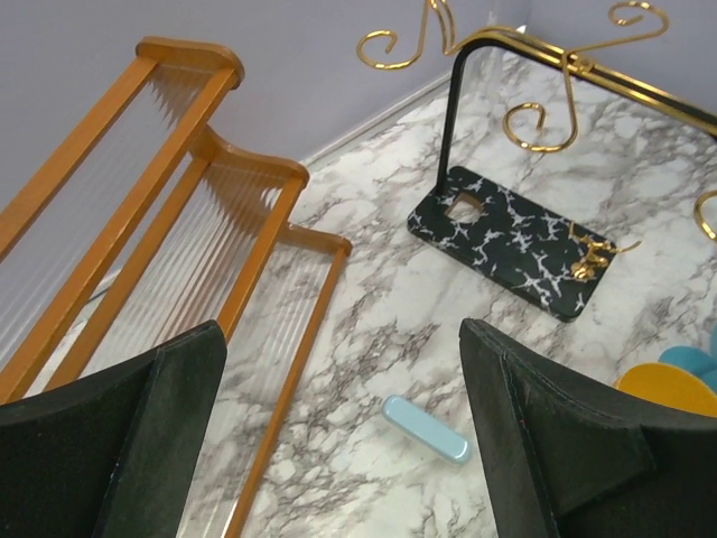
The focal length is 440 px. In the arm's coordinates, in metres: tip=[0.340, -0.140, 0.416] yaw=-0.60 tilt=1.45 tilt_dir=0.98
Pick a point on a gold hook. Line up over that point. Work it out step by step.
Gold hook: at (571, 61)
Going straight down, the gripper lands at: (381, 485)
Gap right in the picture ≈ 0.187 m
Gap up in the picture ≈ 0.300 m
Picture right, in the arm's axes = (cos(yaw), sin(yaw)) = (cos(-0.60), sin(-0.60)) = (0.825, -0.565)
Picture up, in the arm's axes = (-sin(yaw), cos(yaw)) = (0.565, 0.825)
Move = gap right × picture right + gap up × picture up = 0.187 × (0.825, -0.565) + 0.300 × (0.565, 0.825) = (0.324, 0.142) m
New position = tip + move = (0.340, -0.140) + (0.324, 0.142) = (0.664, 0.002) m
Distance to move = √(0.324² + 0.142²) = 0.354 m
Lined up before the move (within 0.02 m)? 0.354 ≥ 0.02, so no
